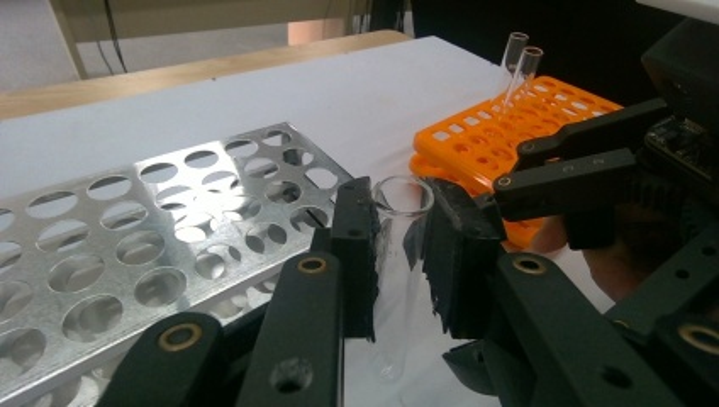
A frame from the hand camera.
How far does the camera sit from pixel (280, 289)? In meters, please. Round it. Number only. 0.07
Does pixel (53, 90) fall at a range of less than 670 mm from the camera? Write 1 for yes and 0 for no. 1
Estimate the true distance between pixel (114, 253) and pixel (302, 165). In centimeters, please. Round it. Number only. 10
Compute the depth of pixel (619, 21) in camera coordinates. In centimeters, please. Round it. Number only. 86
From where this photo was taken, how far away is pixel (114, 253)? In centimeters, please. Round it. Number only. 15
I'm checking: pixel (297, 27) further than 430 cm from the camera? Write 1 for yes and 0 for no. 0
